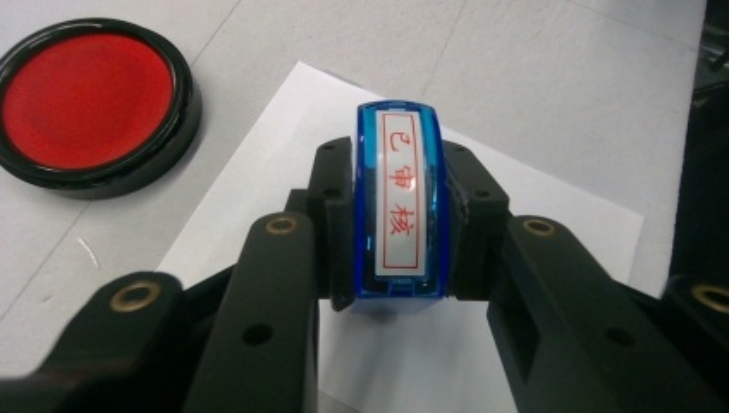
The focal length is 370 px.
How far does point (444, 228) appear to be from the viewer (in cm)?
9.2

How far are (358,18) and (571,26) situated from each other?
0.10 meters

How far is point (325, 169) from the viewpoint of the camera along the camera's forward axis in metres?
0.10

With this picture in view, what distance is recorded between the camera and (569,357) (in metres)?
0.05

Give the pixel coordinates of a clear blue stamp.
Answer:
[401, 202]

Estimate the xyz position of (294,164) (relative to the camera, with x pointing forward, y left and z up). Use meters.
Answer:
(0.140, 0.026, 0.016)

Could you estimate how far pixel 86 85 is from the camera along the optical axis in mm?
132

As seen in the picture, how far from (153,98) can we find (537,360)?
0.14 meters

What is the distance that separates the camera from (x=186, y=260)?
0.13 meters

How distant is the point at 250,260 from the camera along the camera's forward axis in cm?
6.7

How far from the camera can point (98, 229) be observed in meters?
0.13

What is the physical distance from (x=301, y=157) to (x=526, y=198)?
87 millimetres

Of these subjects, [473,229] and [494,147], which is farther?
[494,147]

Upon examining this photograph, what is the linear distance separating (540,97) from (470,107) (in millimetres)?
32

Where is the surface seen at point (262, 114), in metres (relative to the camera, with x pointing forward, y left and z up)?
(0.146, 0.040, 0.036)

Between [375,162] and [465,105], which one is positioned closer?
[375,162]

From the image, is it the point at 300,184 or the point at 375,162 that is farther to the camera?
the point at 300,184

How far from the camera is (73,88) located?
131 millimetres
